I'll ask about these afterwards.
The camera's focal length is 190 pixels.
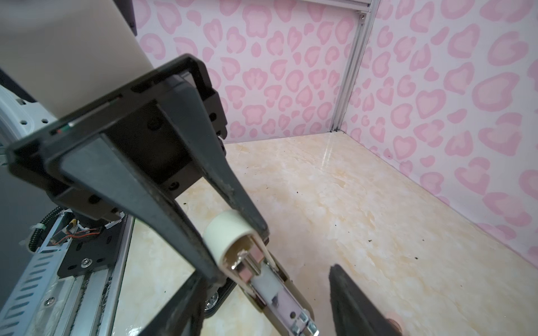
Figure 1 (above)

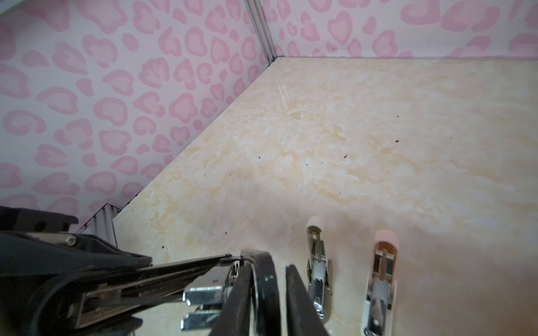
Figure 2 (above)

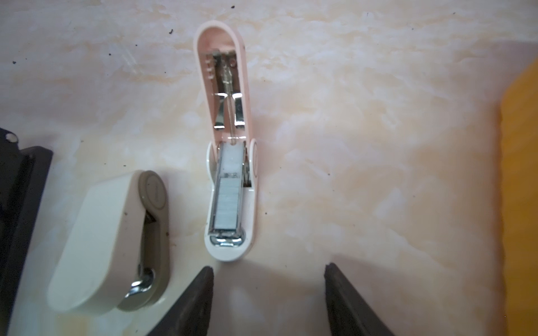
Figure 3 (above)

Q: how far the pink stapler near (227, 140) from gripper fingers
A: 7.3 cm.
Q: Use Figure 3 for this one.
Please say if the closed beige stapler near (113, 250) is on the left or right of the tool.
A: Left.
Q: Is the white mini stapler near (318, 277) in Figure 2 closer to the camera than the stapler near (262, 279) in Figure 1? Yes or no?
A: No.
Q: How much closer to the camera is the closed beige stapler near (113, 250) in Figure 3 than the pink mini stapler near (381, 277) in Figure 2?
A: 11.9 cm.
